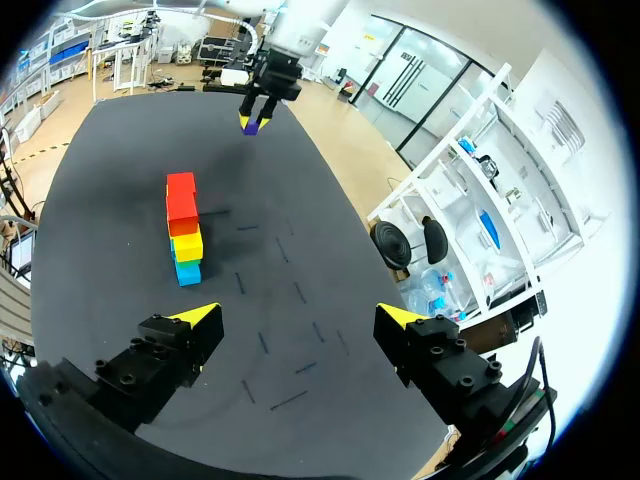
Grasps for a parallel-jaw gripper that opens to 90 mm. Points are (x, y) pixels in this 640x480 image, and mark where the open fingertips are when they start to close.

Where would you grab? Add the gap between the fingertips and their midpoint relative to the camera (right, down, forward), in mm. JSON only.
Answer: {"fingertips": [[159, 224], [205, 219]], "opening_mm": 53, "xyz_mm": [-133, -12, 198]}

